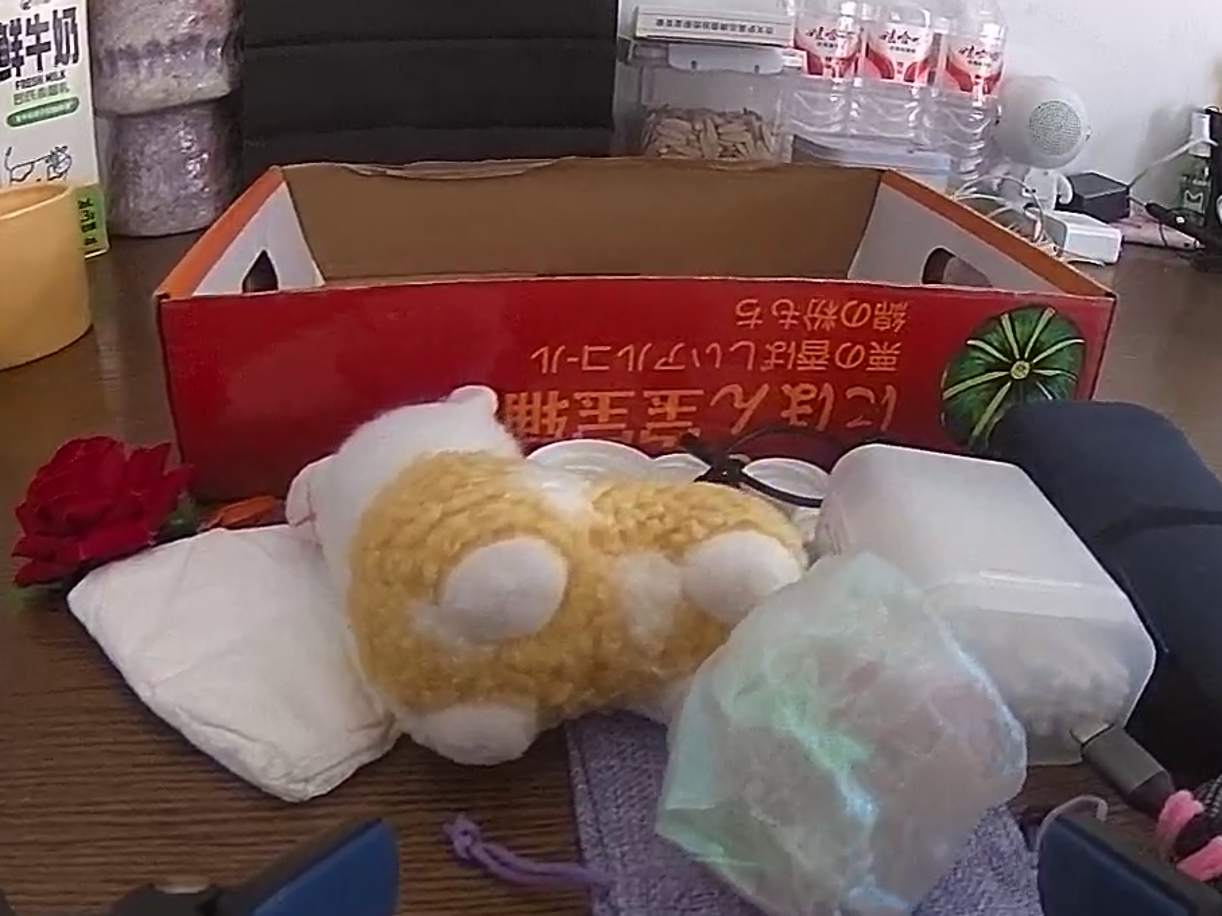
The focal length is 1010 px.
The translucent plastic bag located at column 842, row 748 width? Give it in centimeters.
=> 5.4 centimeters.
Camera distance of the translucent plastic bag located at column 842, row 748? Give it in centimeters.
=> 15.6 centimeters.
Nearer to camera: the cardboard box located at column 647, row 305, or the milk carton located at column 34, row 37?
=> The cardboard box.
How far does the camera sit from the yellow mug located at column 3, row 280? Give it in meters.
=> 0.368 meters.
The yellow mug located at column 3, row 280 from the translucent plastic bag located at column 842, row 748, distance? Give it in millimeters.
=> 444 millimeters.
